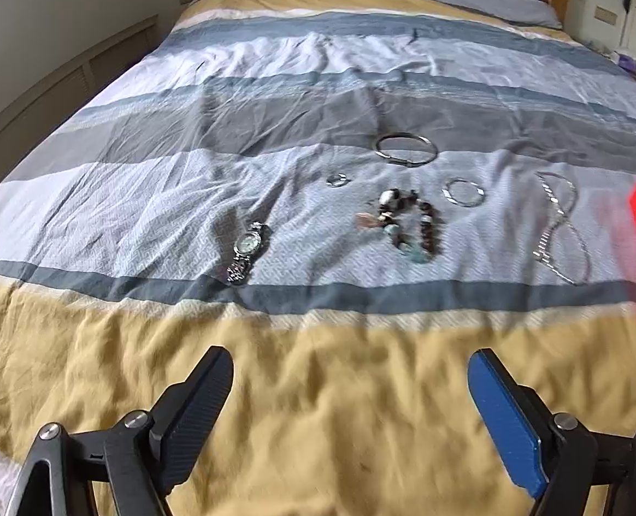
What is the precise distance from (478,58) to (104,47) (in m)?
1.664

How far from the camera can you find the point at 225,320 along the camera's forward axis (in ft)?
0.758

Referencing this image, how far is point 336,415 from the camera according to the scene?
0.182m

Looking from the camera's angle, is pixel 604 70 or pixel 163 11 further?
pixel 163 11

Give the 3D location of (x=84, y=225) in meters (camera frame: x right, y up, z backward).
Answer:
(-0.268, 0.037, -0.317)

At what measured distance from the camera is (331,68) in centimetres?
54.5

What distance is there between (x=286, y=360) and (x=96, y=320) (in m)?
0.173

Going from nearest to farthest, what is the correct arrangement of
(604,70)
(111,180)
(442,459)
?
(442,459) < (111,180) < (604,70)

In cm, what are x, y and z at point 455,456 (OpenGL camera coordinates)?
(7.6, -11.3, -15.5)

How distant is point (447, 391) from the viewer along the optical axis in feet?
0.597

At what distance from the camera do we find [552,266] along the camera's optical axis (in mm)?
232

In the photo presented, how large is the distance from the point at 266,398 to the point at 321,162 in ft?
0.786

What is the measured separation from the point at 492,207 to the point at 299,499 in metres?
0.281

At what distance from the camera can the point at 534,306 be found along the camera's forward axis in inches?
8.32

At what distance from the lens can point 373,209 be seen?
11.36 inches

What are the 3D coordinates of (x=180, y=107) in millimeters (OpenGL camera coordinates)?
(-235, 248, -489)

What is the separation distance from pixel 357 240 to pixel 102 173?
36.8 centimetres

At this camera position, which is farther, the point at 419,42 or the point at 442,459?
the point at 419,42

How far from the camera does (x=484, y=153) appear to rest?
34.0cm

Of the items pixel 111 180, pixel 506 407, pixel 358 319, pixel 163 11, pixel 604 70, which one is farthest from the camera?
pixel 163 11

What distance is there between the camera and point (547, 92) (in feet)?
1.567

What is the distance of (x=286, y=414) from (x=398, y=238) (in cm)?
15.9

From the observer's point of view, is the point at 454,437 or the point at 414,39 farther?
the point at 414,39
